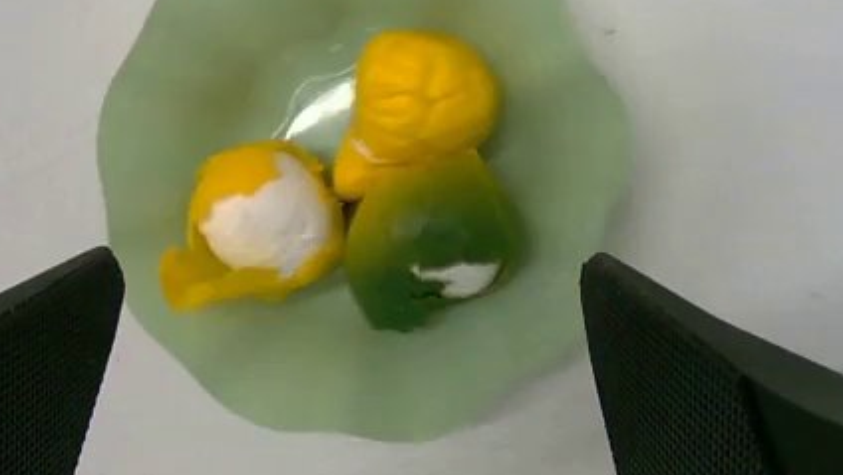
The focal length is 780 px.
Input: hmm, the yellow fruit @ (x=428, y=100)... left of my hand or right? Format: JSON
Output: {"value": "right"}
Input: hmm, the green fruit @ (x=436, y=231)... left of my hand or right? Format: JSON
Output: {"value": "right"}
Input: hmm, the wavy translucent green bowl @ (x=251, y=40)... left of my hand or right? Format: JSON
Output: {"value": "left"}
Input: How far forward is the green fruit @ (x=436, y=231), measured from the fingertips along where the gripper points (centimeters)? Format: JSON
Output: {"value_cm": 10.0}
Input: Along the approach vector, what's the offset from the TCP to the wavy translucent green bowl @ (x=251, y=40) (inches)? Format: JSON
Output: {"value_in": 7.9}
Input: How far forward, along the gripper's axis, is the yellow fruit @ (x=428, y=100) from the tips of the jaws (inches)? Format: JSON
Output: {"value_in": 5.8}
